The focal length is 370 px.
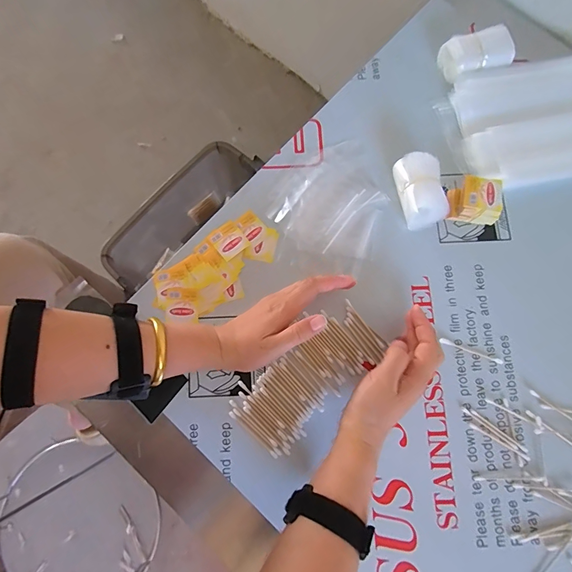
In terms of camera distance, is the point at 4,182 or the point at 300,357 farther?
the point at 4,182

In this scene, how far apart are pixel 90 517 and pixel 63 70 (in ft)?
3.603

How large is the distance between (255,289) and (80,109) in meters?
0.867

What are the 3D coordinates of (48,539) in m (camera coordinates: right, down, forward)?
(-0.507, 0.542, 0.799)

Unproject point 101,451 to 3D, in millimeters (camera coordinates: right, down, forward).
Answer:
(-405, 362, 821)

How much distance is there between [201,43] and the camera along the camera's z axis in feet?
3.347

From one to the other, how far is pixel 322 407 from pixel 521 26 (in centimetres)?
57.8

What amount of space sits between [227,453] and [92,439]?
49.2 centimetres

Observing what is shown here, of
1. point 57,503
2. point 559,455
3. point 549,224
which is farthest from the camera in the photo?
point 57,503

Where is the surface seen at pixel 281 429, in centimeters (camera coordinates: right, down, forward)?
(-0.6, 16.2, 42.2)

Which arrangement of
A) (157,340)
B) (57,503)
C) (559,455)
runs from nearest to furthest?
(157,340) < (559,455) < (57,503)

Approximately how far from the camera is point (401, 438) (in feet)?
1.382

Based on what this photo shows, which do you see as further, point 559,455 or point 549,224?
point 549,224

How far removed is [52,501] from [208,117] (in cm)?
98.7

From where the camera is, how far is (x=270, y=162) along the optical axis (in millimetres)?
488

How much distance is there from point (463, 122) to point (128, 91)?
0.883m

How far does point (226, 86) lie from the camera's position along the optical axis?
3.328ft

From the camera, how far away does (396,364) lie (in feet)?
1.177

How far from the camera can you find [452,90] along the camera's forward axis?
499 mm

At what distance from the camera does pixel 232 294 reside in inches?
17.97

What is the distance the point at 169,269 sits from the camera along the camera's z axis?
457 millimetres

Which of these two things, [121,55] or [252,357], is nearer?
[252,357]

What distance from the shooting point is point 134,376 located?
33.8 centimetres
